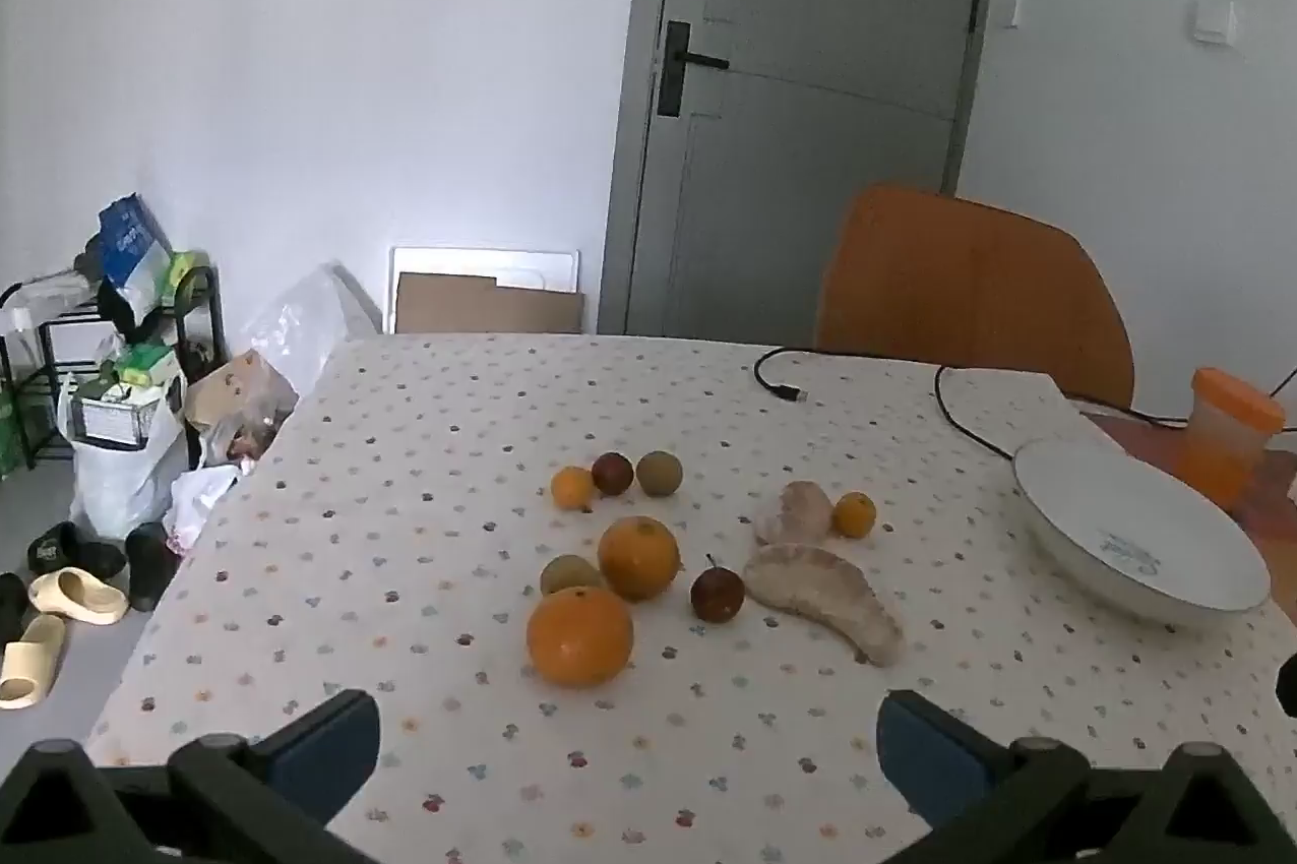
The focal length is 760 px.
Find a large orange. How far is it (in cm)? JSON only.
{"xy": [580, 634], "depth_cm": 30.2}
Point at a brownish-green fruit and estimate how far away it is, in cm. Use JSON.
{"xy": [660, 474], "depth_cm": 44.7}
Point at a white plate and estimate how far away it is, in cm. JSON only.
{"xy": [1146, 542], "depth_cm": 46.4}
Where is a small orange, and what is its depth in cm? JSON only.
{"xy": [852, 514], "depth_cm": 43.0}
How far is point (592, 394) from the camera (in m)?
0.56
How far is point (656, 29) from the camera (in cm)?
151.0
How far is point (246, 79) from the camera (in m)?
1.45
